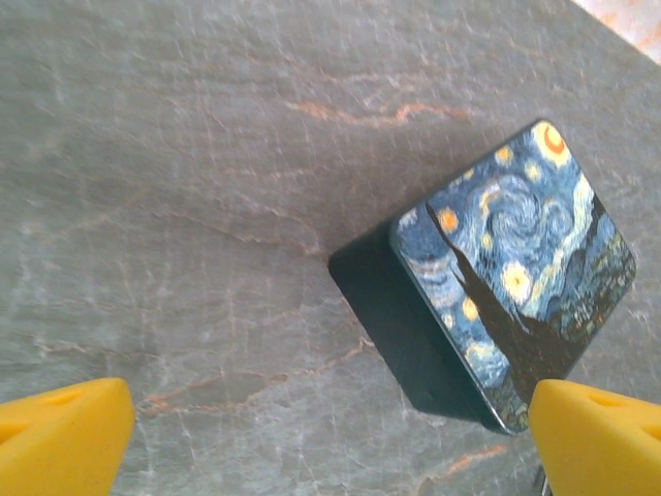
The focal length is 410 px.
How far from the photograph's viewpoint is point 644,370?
376 mm

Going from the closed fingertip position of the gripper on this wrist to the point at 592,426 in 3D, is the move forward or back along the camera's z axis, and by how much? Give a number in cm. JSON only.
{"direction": "back", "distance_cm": 2.0}

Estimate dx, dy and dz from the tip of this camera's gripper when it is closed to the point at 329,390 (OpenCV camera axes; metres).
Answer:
(0.002, 0.050, 0.149)

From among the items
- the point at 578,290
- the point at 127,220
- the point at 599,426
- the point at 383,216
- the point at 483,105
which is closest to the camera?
the point at 599,426

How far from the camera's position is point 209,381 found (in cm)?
21.6

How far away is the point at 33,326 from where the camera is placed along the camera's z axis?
0.19 metres

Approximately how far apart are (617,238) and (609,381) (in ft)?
0.50

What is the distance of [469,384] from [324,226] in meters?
0.13

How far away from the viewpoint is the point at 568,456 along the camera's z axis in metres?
0.08

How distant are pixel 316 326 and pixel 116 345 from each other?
4.33 inches

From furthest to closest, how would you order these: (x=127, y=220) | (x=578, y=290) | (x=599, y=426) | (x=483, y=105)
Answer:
(x=483, y=105), (x=578, y=290), (x=127, y=220), (x=599, y=426)

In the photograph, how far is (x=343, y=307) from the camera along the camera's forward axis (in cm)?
26.0

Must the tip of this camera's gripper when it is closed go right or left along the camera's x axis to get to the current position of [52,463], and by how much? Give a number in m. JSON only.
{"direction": "left", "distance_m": 0.048}

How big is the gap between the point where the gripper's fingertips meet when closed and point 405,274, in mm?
112

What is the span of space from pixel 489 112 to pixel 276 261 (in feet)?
0.83

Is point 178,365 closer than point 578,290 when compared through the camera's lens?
Yes

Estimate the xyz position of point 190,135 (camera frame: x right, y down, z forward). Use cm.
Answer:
(-8.1, -6.8, 24.3)

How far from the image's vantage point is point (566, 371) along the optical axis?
225 millimetres

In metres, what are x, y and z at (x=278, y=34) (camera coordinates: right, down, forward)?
(-0.034, -0.153, 0.289)

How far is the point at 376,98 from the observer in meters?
0.31

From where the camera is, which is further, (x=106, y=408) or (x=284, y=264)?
(x=284, y=264)

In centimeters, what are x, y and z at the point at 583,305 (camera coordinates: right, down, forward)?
(15.7, 3.4, 24.5)

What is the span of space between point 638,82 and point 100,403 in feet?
2.18

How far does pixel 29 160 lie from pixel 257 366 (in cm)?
15.9

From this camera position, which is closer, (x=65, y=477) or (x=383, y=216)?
(x=65, y=477)

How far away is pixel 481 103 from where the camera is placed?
1.206ft

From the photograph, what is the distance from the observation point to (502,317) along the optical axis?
215 millimetres
